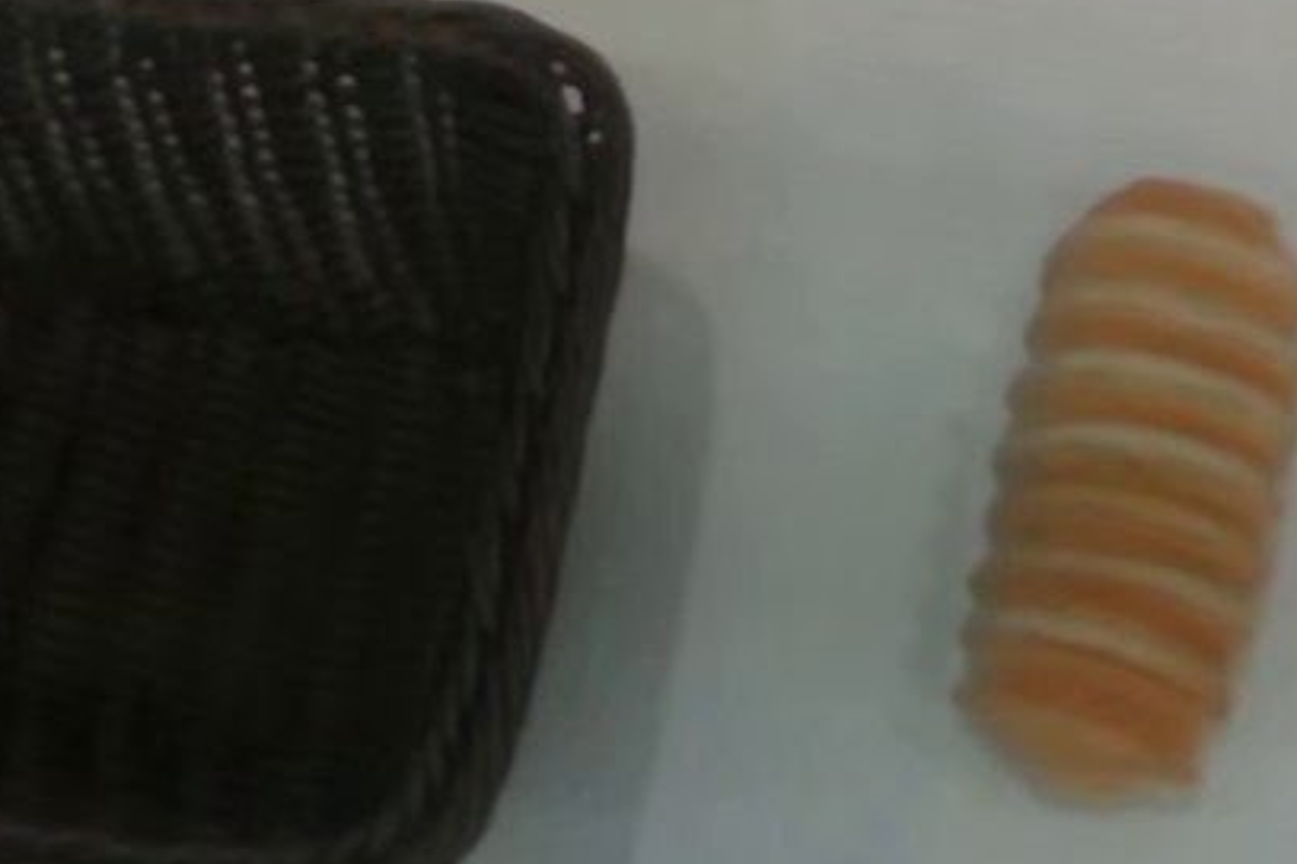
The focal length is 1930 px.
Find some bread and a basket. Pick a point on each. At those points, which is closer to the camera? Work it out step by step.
Bread: pixel (1155, 400), depth ≈ 41.9 cm
Basket: pixel (205, 301), depth ≈ 48.9 cm
Depths: 41.9 < 48.9
Answer: bread
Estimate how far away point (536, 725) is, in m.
0.451
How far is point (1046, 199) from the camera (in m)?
0.491
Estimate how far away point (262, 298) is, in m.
0.485
